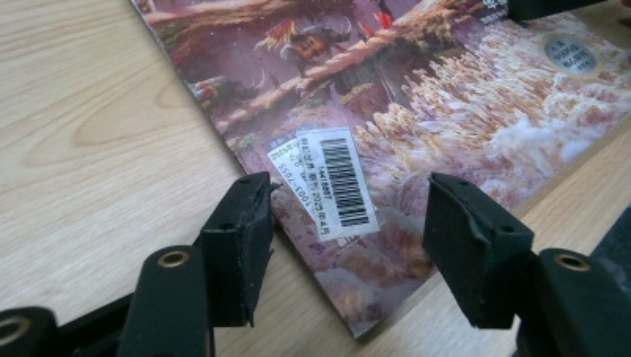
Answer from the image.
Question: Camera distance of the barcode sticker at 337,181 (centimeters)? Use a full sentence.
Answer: Along the camera's viewing axis, the barcode sticker at 337,181 is 9.9 cm out.

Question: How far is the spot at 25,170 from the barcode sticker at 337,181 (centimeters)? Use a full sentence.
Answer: The spot at 25,170 and the barcode sticker at 337,181 are 9.9 cm apart.

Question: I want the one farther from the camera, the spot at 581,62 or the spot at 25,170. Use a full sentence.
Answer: Between the spot at 581,62 and the spot at 25,170, the object deeper in the scene is the spot at 581,62.

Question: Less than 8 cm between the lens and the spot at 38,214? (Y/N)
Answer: N

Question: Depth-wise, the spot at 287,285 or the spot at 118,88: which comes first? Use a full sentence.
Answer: Comparing how far the spot at 287,285 and the spot at 118,88 are from the camera, the nearer is the spot at 287,285.

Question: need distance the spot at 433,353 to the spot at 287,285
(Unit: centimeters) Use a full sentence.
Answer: The direct distance between the spot at 433,353 and the spot at 287,285 works out to 4.8 cm.

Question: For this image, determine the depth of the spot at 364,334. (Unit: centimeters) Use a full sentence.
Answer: The range from the camera to the spot at 364,334 is 10.0 cm.

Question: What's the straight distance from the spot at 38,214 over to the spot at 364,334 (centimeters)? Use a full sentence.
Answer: The 3D distance between the spot at 38,214 and the spot at 364,334 comes to 10.4 cm.

